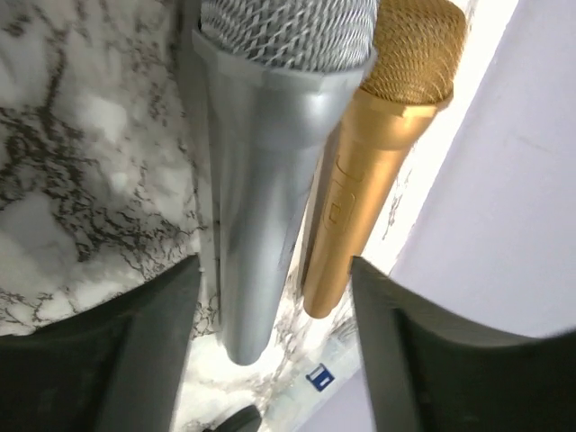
- my fingertips and the grey microphone @ (286, 62): how far apart? (in mm) No need to be exact.
- 88 millimeters.
- Would you say the gold microphone @ (420, 33) is less than 170 millimeters from the gripper's fingertips? Yes or no?
- Yes.
